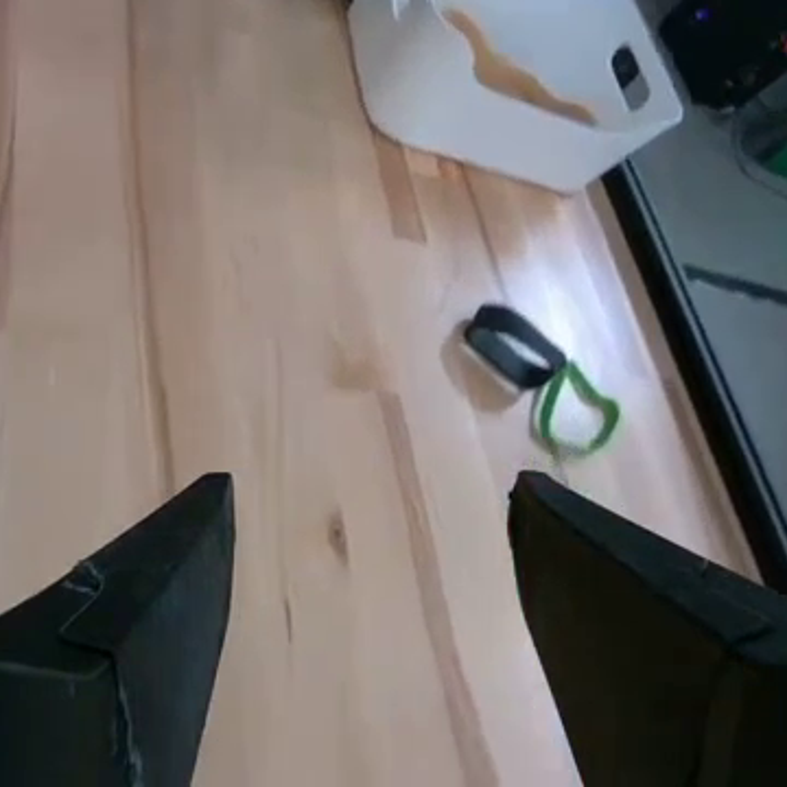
Checking alignment with the white basket at (433, 108): does the arm go left or right? Answer: Right, no doubt.
Up-down offset from the TCP line to the white basket at (433, 108), per the wrist camera? Answer: I'd say 6.4 centimeters up.
How far is the white basket at (433, 108) from where the picture was taken? Answer: That's 40.9 centimeters.
